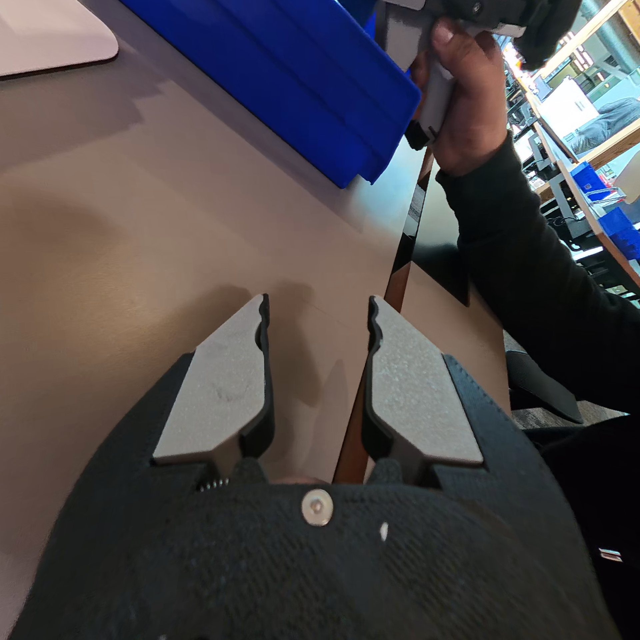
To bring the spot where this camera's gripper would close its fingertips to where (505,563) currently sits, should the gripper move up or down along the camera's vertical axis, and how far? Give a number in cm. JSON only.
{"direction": "down", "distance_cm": 5.4}

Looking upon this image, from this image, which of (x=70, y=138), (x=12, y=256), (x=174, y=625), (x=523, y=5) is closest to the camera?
(x=174, y=625)

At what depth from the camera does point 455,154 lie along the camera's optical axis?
0.884 feet

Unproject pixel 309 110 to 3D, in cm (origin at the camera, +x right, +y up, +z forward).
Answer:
(-0.9, 18.0, 23.1)

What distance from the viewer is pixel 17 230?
123 millimetres

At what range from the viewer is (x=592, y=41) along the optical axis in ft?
13.93

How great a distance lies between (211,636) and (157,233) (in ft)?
0.57

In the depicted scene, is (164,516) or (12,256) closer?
(164,516)

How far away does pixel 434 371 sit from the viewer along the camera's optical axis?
0.09 meters

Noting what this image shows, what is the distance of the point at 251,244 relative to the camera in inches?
7.47

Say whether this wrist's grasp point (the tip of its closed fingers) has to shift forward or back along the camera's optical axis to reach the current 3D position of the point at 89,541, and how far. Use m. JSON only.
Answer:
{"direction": "back", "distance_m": 0.104}

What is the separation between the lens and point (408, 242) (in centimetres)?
32.4

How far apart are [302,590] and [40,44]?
11.58 inches

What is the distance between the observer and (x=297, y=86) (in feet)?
0.72

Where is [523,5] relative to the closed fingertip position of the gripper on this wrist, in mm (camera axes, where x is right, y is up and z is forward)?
(148, 213, 42)

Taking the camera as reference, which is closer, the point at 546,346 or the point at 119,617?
the point at 119,617

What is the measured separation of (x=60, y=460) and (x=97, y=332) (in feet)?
0.17

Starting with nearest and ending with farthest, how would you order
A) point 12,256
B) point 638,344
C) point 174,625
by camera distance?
point 174,625 → point 12,256 → point 638,344

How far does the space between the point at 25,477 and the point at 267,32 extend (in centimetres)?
29.7

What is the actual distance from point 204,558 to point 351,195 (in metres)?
0.30

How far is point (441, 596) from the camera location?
40 mm

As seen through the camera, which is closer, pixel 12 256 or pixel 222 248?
pixel 12 256

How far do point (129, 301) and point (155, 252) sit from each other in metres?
0.03

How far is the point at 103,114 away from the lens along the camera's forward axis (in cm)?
17.0

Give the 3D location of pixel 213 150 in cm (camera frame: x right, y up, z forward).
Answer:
(-8.2, 13.1, 20.7)

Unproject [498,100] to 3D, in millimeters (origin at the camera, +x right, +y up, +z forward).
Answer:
(151, 186, 228)

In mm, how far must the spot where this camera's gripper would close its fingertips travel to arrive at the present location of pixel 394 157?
339
